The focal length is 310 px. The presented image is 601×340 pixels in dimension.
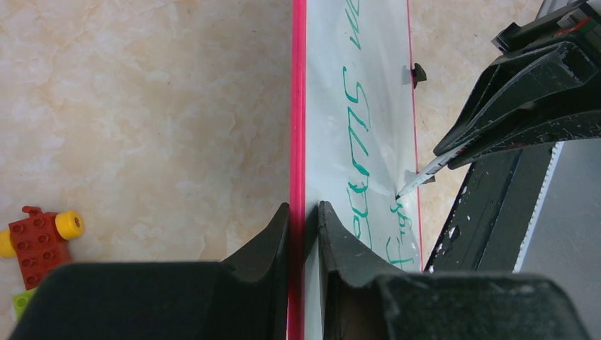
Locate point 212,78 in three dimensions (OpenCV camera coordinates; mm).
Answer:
(-114, -113, 374)

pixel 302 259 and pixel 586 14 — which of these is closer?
pixel 302 259

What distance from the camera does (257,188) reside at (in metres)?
0.364

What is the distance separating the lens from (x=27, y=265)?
0.877ft

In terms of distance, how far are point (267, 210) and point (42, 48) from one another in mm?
306

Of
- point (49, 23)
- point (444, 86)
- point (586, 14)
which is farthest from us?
point (444, 86)

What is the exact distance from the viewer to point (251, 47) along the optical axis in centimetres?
39.5

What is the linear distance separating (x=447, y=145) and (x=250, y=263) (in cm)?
20.9

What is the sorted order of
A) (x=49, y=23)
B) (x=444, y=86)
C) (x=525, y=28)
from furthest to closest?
(x=444, y=86) > (x=49, y=23) > (x=525, y=28)

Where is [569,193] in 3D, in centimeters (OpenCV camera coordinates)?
(41.9, 3.7, 48.1)

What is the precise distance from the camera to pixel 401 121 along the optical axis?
33.9 centimetres

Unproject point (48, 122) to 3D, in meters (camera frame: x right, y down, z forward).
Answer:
(-0.273, -0.050, 0.321)

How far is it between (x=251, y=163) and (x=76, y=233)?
187 mm

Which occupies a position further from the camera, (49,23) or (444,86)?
(444,86)

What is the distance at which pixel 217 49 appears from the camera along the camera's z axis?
0.383 m

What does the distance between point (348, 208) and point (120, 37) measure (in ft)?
1.140

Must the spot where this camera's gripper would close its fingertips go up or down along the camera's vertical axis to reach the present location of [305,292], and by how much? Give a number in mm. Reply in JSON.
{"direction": "down", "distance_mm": 30}

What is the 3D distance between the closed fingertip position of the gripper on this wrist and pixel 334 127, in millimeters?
53

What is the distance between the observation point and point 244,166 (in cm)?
36.5

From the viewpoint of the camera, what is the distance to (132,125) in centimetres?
34.1

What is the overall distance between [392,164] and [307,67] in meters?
0.165

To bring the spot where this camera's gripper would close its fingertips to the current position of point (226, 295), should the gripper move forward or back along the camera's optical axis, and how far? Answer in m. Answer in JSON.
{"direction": "back", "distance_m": 0.109}

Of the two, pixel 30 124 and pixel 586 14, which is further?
pixel 30 124

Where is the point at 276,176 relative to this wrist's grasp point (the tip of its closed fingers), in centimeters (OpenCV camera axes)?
(-3.6, -1.2, 22.3)

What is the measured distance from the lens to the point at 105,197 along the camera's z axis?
322mm

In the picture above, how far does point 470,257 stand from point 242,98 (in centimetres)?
37.1

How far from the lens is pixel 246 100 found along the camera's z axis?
0.380 m
